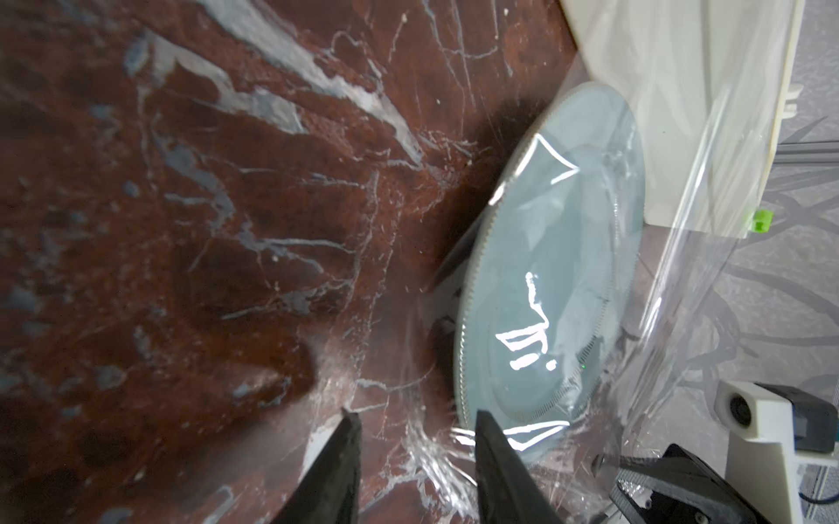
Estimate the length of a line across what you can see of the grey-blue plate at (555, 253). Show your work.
Physical span ≈ 18.4 cm
Edge pixels: (518, 426), (590, 82)
Apparent span = √((590 - 518)² + (426 - 82)²) = 351 px
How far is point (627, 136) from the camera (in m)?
0.186
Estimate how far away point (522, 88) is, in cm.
14.5
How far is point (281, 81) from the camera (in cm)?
8.0
